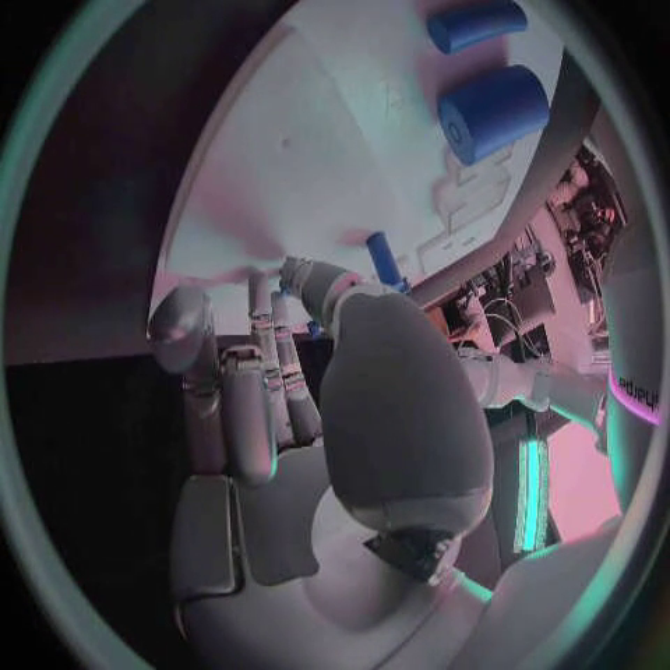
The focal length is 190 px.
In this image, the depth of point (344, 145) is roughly 7.6 centimetres.
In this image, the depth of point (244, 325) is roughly 22.5 centimetres.
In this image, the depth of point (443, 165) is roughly 10.0 centimetres.
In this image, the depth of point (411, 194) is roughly 12.0 centimetres.
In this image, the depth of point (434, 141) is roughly 8.2 centimetres.
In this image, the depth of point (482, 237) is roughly 24.4 centimetres.
